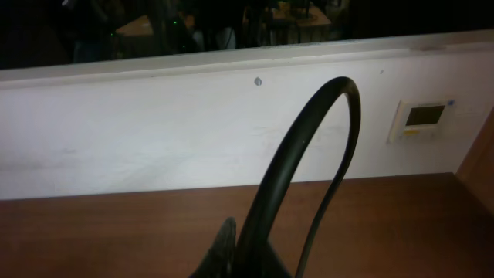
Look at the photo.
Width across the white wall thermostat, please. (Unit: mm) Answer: Best guess: 137mm.
